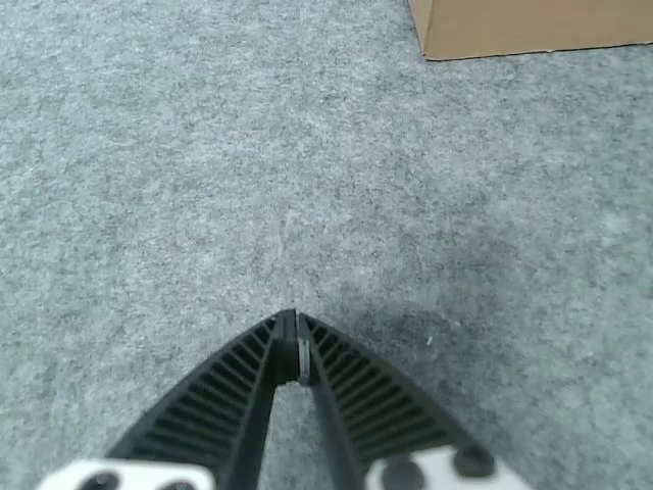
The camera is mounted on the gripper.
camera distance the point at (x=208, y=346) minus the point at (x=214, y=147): -0.03 meters
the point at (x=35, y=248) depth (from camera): 0.19 meters
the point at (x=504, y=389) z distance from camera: 0.17 meters
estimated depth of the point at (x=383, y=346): 0.18 meters
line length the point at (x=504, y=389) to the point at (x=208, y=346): 0.11 meters
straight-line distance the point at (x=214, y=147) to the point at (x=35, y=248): 0.08 meters
